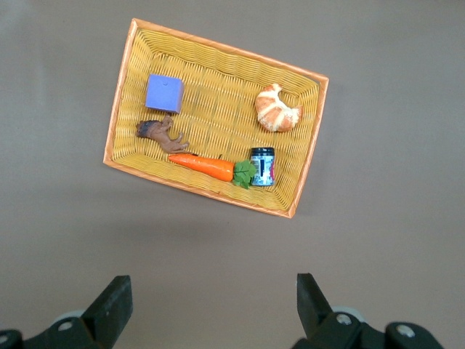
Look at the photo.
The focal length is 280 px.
- lens-to-brown basket distance: 0.597m
- true width of the brown basket: 0.394m
- the small jar breadth: 0.037m
- the small jar actual length: 0.077m
